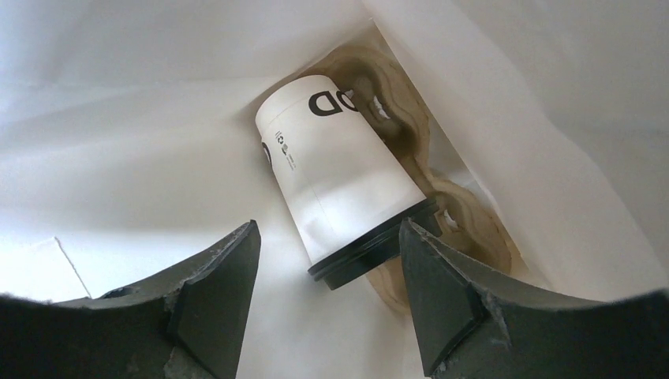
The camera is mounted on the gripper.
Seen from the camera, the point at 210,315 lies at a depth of 9 centimeters.
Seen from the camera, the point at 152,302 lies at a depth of 6 centimeters.
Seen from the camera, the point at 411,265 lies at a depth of 13 centimeters.
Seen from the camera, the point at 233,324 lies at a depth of 11 centimeters.
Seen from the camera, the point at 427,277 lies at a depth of 11 centimeters.
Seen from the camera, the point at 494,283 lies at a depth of 8 centimeters.
